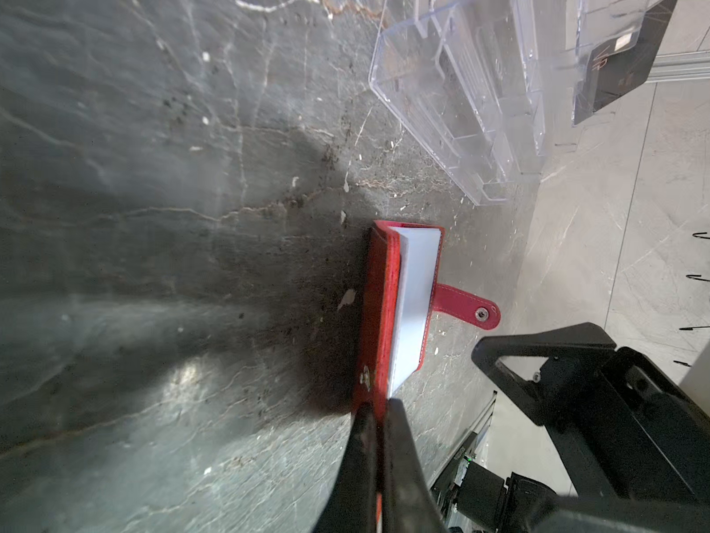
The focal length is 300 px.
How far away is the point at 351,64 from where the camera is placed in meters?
0.117

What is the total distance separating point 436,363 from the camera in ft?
0.932

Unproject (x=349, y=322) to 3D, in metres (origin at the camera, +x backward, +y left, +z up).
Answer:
(-0.153, 0.002, -0.026)

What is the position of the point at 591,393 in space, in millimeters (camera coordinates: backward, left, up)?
(-168, -141, -70)

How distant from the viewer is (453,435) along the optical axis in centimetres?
40.5

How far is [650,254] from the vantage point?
56.1 cm

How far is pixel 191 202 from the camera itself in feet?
0.277

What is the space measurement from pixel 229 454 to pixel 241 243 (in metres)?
0.071

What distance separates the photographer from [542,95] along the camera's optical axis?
0.189 m

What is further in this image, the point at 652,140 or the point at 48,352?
the point at 652,140

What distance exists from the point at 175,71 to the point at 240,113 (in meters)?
0.018

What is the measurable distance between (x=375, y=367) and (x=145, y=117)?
85mm

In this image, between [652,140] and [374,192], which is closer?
[374,192]

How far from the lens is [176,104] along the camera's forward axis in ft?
0.252

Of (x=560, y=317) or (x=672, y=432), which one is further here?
(x=560, y=317)

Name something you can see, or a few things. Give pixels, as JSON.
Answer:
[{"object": "transparent acrylic tiered rack", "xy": [454, 116]}]

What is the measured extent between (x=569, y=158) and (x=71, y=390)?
0.859 meters

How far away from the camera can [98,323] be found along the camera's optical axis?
0.076m
